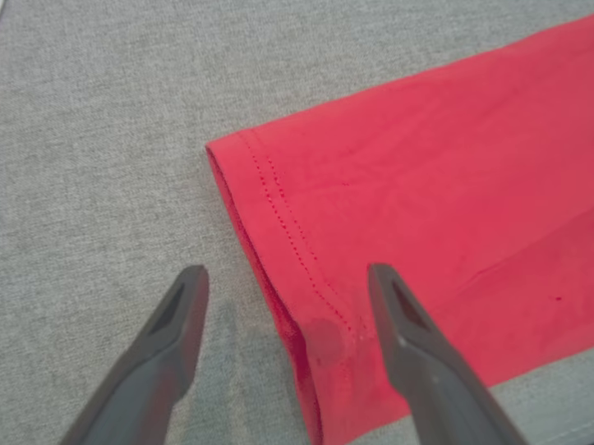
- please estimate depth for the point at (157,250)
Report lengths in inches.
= 6.1
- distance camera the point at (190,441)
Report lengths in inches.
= 5.6
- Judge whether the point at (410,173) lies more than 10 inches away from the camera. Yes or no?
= no
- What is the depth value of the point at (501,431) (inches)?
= 2.3
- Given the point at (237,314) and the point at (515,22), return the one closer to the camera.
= point at (237,314)
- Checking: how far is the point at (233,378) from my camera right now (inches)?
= 5.9
